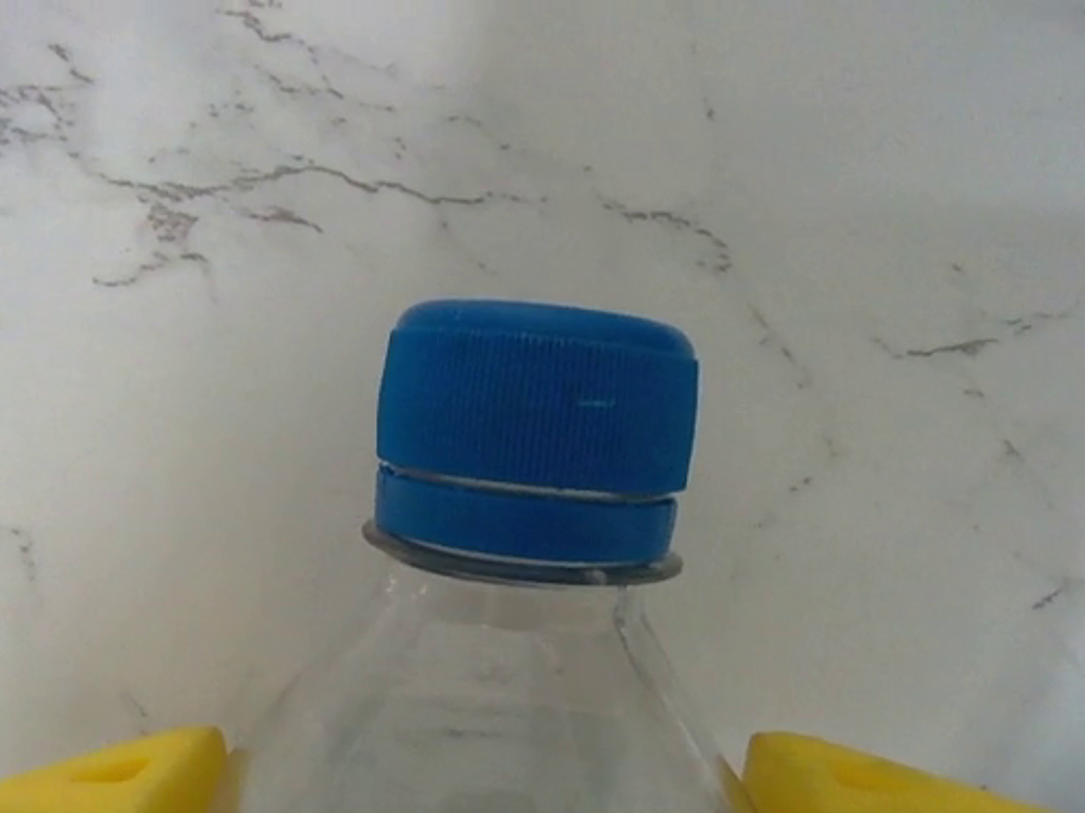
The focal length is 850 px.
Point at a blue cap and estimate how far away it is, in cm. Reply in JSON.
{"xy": [534, 411], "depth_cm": 7.5}
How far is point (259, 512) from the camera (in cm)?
11.0
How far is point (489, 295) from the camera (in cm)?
10.8
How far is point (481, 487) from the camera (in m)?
0.076
